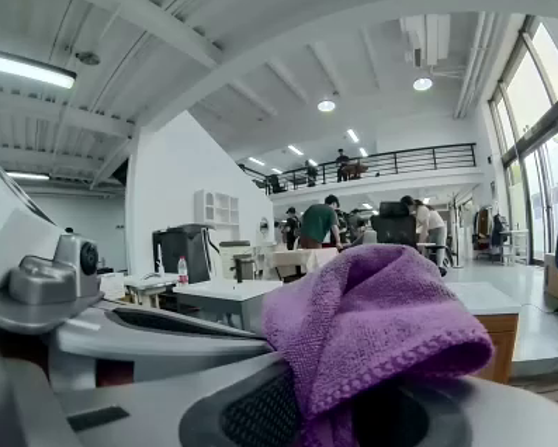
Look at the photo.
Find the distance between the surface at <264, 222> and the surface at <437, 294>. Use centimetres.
About 593.4 centimetres
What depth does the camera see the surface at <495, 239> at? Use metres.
About 3.207 metres
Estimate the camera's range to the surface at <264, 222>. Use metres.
About 5.992 metres
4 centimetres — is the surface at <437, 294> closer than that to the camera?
No
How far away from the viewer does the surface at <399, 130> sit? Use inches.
About 218.7 inches
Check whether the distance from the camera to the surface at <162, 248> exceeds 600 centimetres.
No
